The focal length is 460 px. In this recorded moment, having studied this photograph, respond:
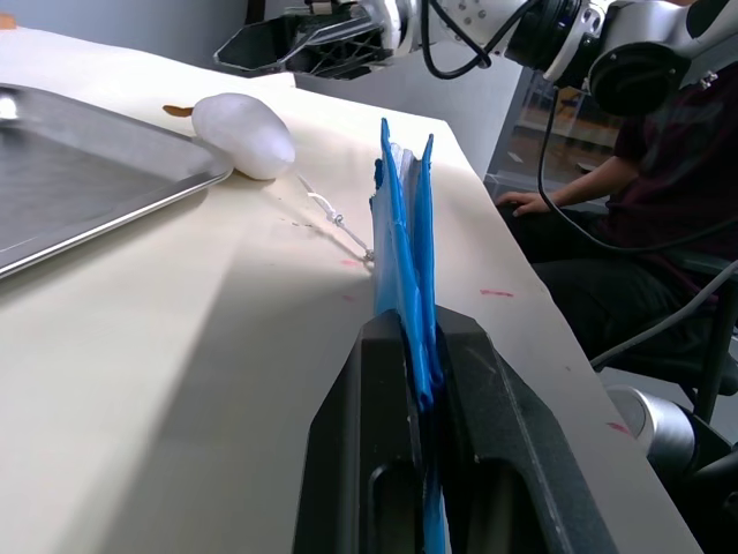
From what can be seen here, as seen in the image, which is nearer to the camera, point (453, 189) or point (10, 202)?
point (10, 202)

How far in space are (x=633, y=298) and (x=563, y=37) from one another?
0.665 m

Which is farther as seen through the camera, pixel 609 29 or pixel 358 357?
pixel 609 29

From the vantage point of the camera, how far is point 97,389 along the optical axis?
0.469 feet

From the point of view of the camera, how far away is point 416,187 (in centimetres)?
11.8

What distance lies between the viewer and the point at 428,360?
0.074 m

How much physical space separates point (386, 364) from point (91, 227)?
0.567 feet

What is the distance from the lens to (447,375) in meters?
0.068

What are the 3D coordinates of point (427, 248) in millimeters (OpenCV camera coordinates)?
(12, -5, 95)

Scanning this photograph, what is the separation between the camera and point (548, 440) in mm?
61

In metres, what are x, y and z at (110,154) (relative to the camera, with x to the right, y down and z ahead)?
(-0.183, -0.084, 0.313)

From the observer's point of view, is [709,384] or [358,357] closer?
[358,357]

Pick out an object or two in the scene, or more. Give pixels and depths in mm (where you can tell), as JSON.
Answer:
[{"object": "seated person", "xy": [647, 149], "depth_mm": 939}, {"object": "thin white cord", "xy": [336, 215]}]

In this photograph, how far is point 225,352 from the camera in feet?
0.549

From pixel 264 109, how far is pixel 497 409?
303 millimetres

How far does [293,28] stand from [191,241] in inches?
7.46

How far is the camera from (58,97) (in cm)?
31.9

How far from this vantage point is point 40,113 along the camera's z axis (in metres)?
0.321
